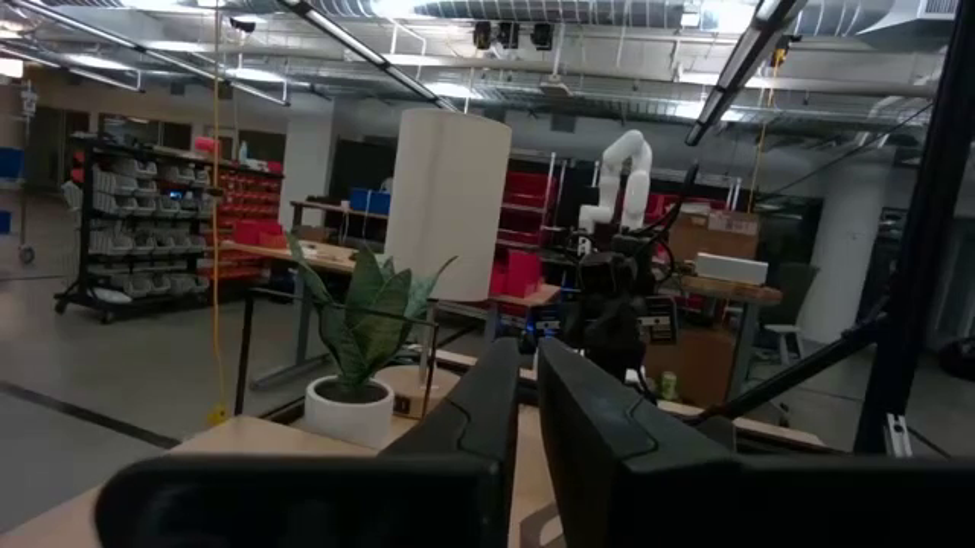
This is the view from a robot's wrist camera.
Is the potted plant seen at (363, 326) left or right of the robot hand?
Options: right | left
left
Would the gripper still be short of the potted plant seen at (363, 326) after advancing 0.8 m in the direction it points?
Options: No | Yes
No
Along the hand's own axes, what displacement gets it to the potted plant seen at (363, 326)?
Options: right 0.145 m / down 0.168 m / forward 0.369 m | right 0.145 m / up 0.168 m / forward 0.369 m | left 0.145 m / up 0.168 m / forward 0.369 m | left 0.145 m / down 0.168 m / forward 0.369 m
left 0.145 m / down 0.168 m / forward 0.369 m
